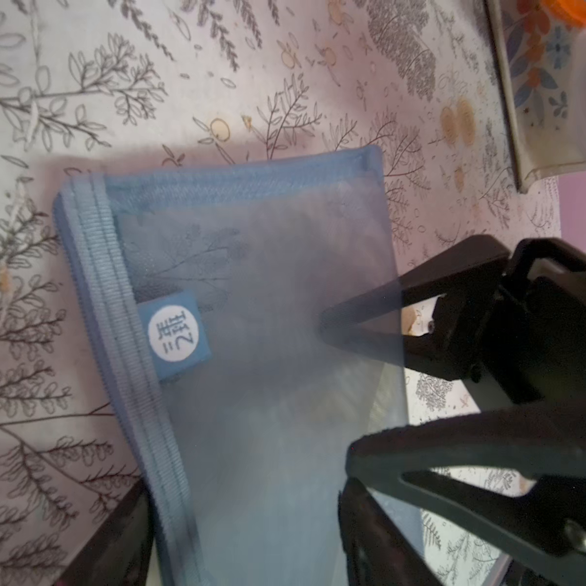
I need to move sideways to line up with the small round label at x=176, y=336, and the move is 24 mm to the left.
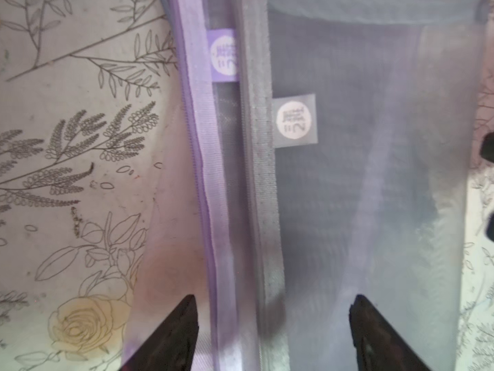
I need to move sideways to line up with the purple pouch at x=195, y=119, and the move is 36 mm to the left.
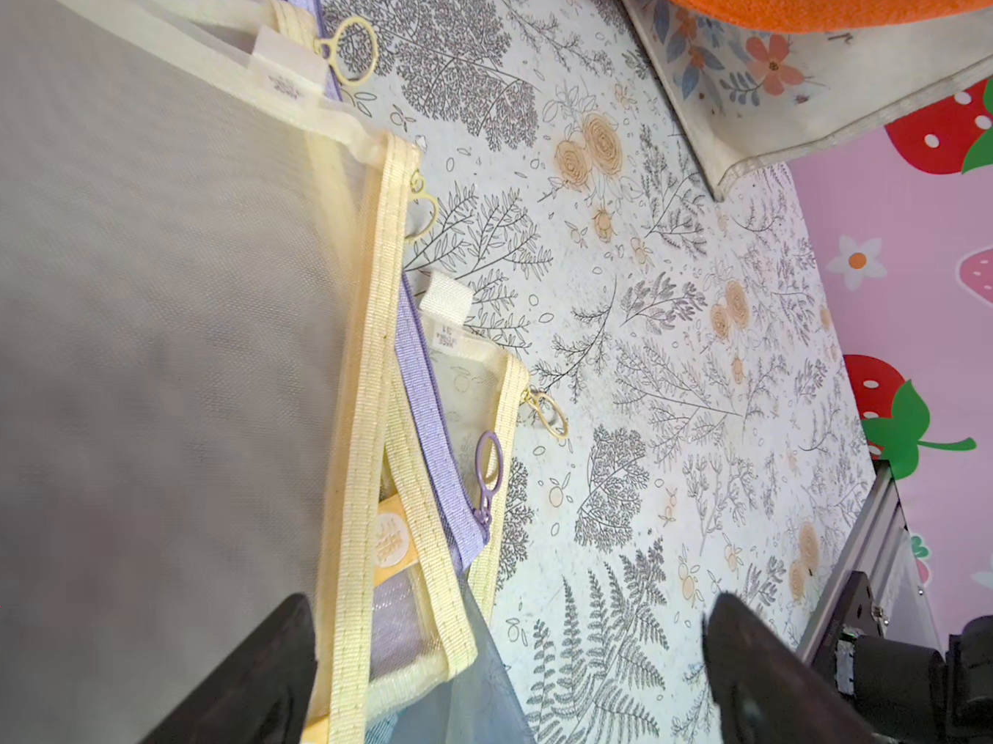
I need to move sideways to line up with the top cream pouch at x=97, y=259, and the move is 118 mm to the left.
